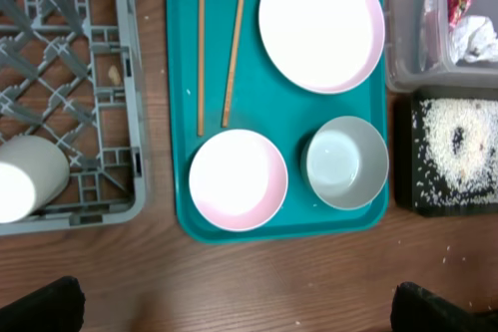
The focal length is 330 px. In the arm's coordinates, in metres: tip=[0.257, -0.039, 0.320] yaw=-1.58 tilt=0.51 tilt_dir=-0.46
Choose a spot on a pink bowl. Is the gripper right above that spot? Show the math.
Pink bowl: pixel (239, 175)
Going straight down, the gripper lands at: (177, 206)
Gap right in the image: about 0.076 m
Gap up in the image: about 0.038 m
Image right, in the arm's axes = (cos(yaw), sin(yaw)) = (cos(-1.58), sin(-1.58)) = (-0.009, -1.000)
Image up, in the arm's axes = (-sin(yaw), cos(yaw)) = (1.000, -0.009)
Move = gap right * image right + gap up * image up = 0.076 * (-0.009, -1.000) + 0.038 * (1.000, -0.009) = (0.037, -0.076) m
Target = tip + move = (0.257, -0.039) + (0.037, -0.076) = (0.294, -0.115) m
Distance to move = sqrt(0.037^2 + (-0.076)^2) = 0.085 m
Lined up (within 0.02 m)? 0.085 >= 0.02, so no
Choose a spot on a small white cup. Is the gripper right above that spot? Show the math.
Small white cup: pixel (19, 178)
Going straight down, the gripper lands at: (177, 206)
Gap right in the image: about -0.137 m
Gap up in the image: about 0.033 m
Image right, in the arm's axes = (cos(yaw), sin(yaw)) = (cos(-1.58), sin(-1.58)) = (-0.009, -1.000)
Image up, in the arm's axes = (-sin(yaw), cos(yaw)) = (1.000, -0.009)
Move = gap right * image right + gap up * image up = -0.137 * (-0.009, -1.000) + 0.033 * (1.000, -0.009) = (0.034, 0.137) m
Target = tip + move = (0.257, -0.039) + (0.034, 0.137) = (0.291, 0.098) m
Distance to move = sqrt(0.034^2 + 0.137^2) = 0.141 m
Lined up (within 0.02 m)? 0.141 >= 0.02, so no
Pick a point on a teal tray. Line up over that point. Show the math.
Teal tray: pixel (278, 110)
Going straight down, the gripper lands at: (177, 206)
Gap right in the image: about 0.135 m
Gap up in the image: about 0.128 m
Image right, in the arm's axes = (cos(yaw), sin(yaw)) = (cos(-1.58), sin(-1.58)) = (-0.009, -1.000)
Image up, in the arm's axes = (-sin(yaw), cos(yaw)) = (1.000, -0.009)
Move = gap right * image right + gap up * image up = 0.135 * (-0.009, -1.000) + 0.128 * (1.000, -0.009) = (0.127, -0.136) m
Target = tip + move = (0.257, -0.039) + (0.127, -0.136) = (0.384, -0.175) m
Distance to move = sqrt(0.127^2 + (-0.136)^2) = 0.186 m
Lined up to begin with (within 0.02 m)? 0.186 >= 0.02, so no
